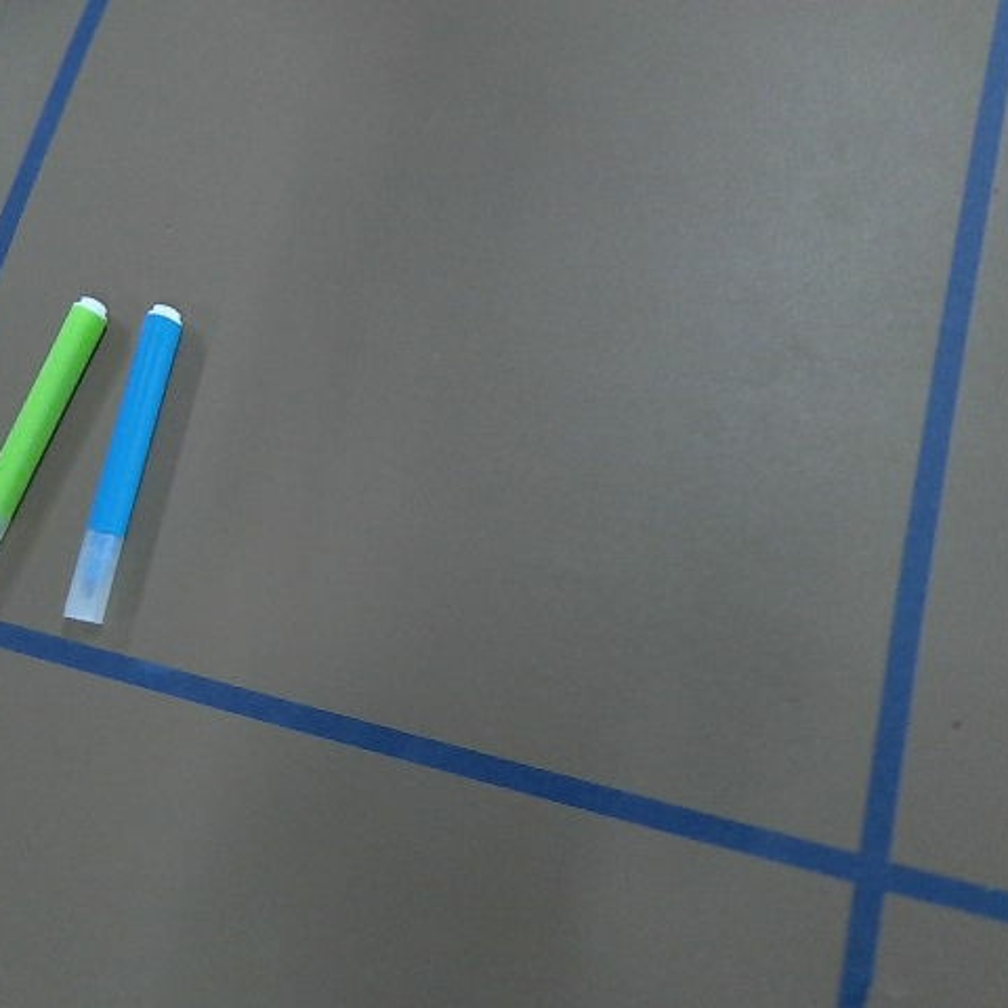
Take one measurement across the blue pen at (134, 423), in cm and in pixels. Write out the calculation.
Physical span: about 12.1 cm
Endpoints: (81, 621), (167, 307)
Span in pixels = sqrt((167 - 81)^2 + (621 - 307)^2) = 326 px
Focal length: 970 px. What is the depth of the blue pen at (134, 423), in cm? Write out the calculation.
Depth = focal length * physical span / span in pixels = 970 * 12.1 / 326 = 36.0 cm
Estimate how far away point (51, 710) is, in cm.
35.1
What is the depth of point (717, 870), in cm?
31.8
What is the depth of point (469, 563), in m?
0.347
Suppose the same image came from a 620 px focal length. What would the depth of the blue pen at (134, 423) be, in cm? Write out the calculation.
Depth = focal length * physical span / span in pixels = 620 * 12.1 / 326 = 23.0 cm
